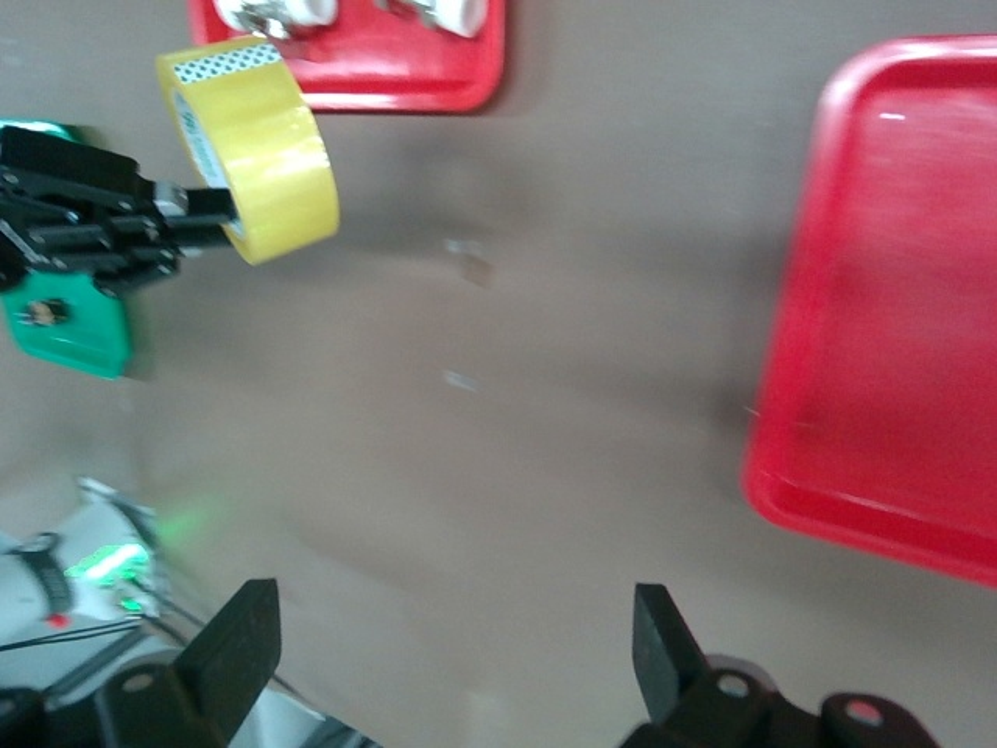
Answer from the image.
Question: If the gripper's shell got scuffed by the tape at <246, 128>, which side, right or left in the camera's view, would the scuff most likely be on?
Answer: left

Question: When the gripper slides sideways to push the tape at <246, 128>, which side of the gripper leads, right or left, from the camera's view?
Answer: left

